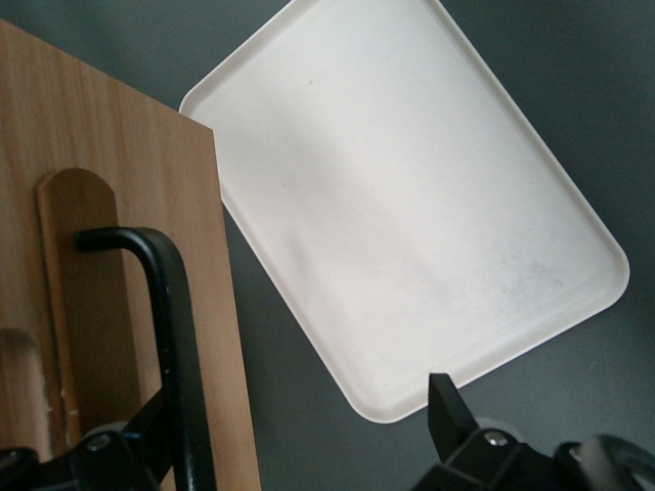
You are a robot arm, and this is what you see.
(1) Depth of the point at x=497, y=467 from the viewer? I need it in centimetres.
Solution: 8.6 cm
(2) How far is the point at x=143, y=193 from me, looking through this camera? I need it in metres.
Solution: 0.178 m
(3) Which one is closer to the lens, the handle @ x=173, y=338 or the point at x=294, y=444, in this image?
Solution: The handle @ x=173, y=338
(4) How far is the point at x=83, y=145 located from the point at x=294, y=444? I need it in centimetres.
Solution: 35.6 cm
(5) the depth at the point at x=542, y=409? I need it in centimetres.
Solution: 34.5 cm
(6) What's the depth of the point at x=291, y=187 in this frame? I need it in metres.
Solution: 0.390 m
